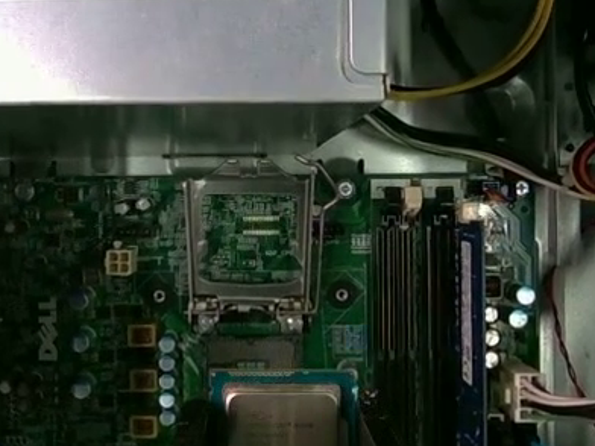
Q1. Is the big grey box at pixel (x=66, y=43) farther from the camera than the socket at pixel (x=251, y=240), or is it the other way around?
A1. socket

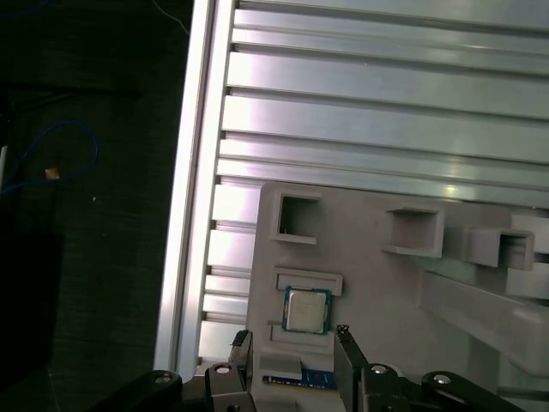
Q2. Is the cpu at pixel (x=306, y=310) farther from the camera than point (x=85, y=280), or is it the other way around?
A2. point (x=85, y=280)

